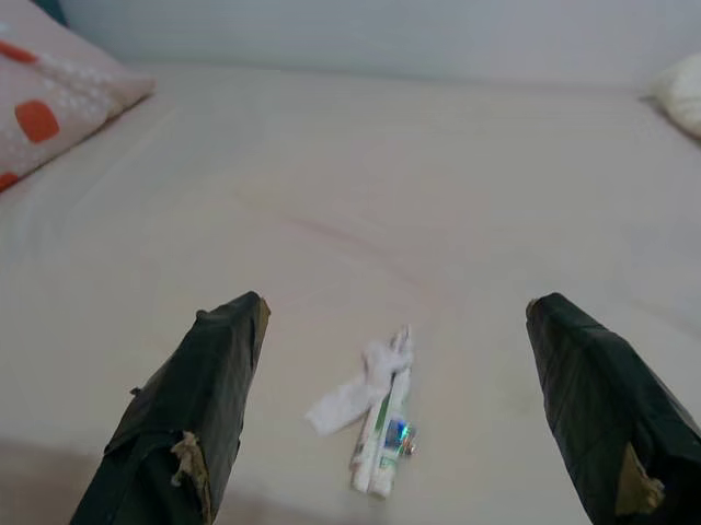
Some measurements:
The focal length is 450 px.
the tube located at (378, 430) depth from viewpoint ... 30.7 cm
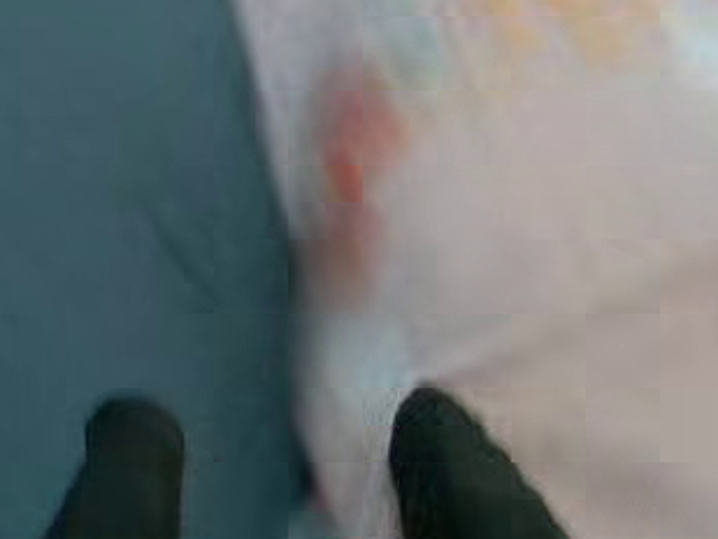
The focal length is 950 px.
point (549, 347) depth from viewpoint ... 20.5 cm
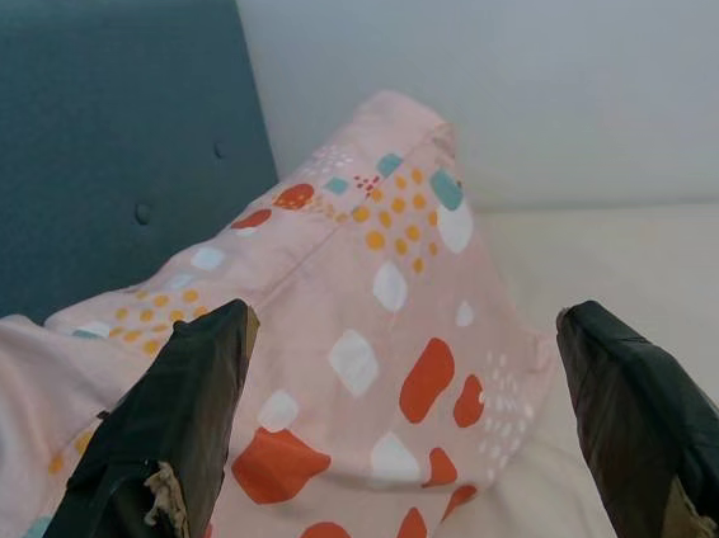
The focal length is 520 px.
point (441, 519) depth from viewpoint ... 45.2 cm
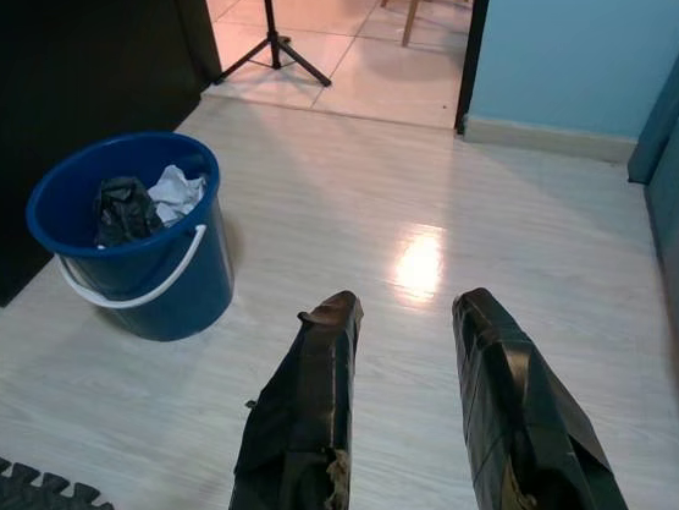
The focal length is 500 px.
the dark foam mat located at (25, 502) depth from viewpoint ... 72.3 cm
